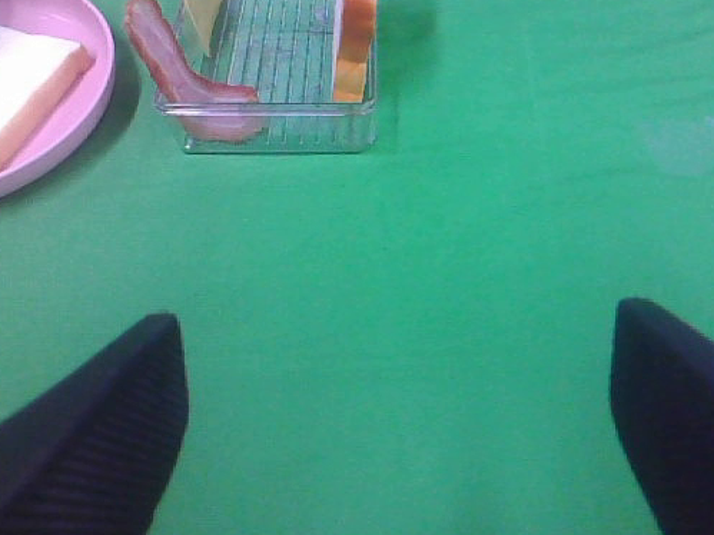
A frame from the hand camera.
(1) In order to align with the cheese at (x=0, y=77), should the arm translate left or right?
Solution: left
(2) Given the gripper's current pointing direction, how far ahead of the fingertips is the cheese at (x=0, y=77)?
Solution: roughly 356 mm
